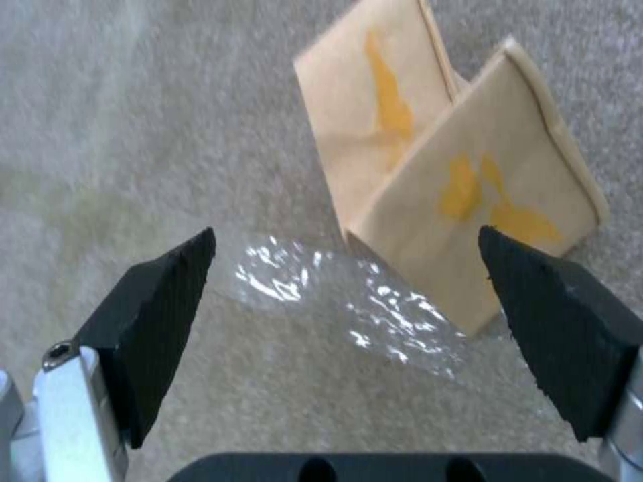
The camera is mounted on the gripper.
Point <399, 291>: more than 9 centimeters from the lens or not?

Yes

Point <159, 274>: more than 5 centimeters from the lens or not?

Yes

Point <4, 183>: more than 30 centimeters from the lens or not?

Yes

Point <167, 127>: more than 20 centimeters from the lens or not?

Yes

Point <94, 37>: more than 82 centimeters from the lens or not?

No

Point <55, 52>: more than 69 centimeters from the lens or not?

No

